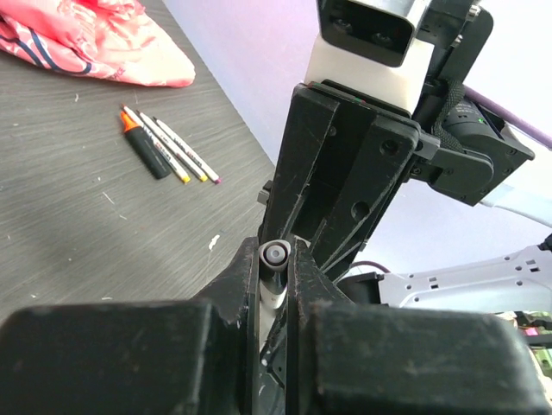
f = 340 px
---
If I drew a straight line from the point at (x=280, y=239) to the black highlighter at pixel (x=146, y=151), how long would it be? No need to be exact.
33 cm
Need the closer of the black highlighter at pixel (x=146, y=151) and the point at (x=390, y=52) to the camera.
the point at (x=390, y=52)
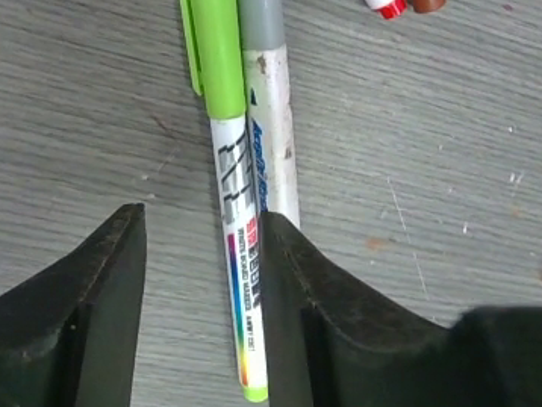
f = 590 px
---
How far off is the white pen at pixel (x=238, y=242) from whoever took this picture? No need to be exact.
18 cm
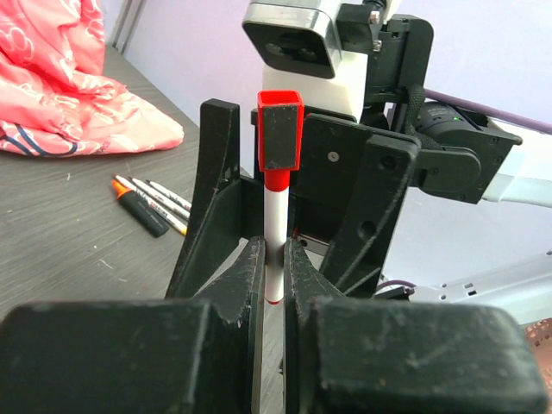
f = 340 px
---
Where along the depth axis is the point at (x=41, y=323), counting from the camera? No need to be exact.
3 cm
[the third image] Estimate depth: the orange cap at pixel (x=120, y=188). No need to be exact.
45 cm
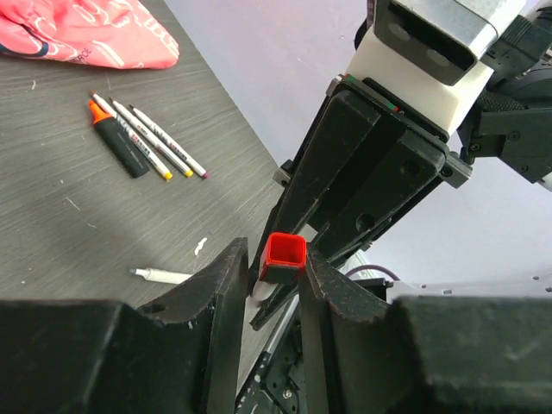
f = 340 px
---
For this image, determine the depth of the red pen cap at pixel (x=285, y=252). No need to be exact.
13 cm
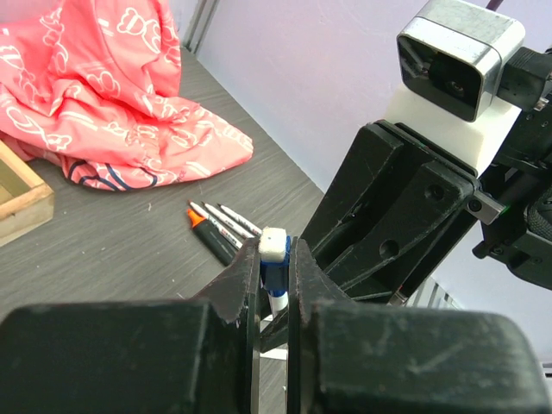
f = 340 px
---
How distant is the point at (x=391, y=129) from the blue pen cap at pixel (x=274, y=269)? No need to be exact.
9 cm
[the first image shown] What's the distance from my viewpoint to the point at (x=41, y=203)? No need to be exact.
32 cm
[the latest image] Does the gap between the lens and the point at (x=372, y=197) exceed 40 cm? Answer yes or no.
no
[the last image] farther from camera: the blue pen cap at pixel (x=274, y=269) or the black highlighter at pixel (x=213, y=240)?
the black highlighter
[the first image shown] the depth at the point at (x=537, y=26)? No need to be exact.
52 cm
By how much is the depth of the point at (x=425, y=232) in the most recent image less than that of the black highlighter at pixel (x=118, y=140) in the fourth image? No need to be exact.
23 cm
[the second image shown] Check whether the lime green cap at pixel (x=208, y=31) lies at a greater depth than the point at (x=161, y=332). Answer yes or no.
no
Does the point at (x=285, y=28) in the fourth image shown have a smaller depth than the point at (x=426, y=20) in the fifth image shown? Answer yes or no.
no
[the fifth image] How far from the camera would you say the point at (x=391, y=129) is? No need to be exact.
17 cm
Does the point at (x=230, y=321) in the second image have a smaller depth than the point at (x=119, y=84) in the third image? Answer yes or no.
yes
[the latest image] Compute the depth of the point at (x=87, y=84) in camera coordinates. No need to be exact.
43 cm
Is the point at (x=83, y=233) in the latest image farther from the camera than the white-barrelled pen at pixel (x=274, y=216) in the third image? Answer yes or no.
yes
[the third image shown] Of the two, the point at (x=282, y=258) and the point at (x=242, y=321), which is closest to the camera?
the point at (x=242, y=321)
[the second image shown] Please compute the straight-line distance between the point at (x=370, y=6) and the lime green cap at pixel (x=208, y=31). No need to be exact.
5 cm
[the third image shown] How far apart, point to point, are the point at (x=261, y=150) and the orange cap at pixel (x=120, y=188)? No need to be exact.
40 cm
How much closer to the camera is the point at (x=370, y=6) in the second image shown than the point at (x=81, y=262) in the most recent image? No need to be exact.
22 cm
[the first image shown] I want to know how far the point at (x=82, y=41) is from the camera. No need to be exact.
40 cm
